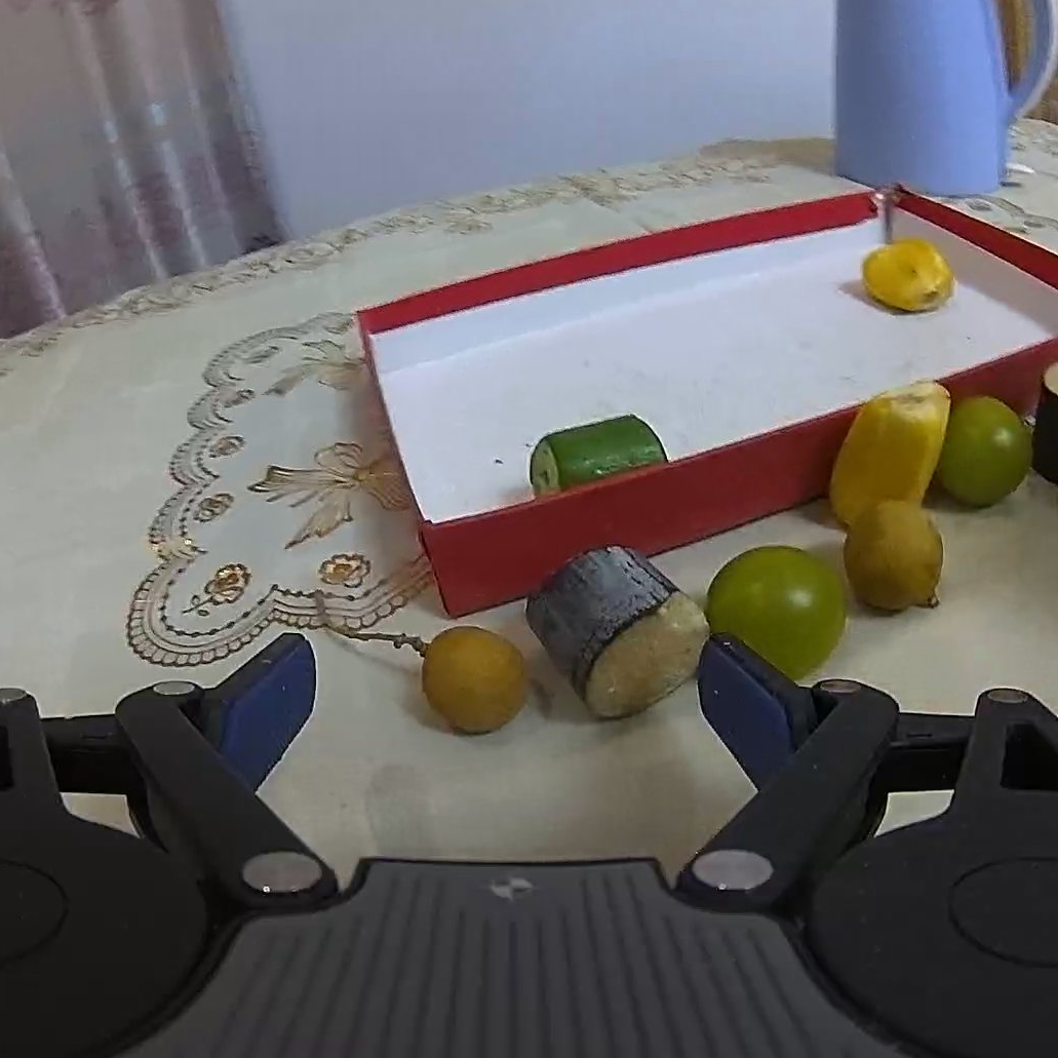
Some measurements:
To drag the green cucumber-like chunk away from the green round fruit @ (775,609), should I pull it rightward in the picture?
no
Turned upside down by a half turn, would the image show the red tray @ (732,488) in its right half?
no
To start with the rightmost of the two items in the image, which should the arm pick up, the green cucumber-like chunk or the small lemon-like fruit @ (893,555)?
the small lemon-like fruit
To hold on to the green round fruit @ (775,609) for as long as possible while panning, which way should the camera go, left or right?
right
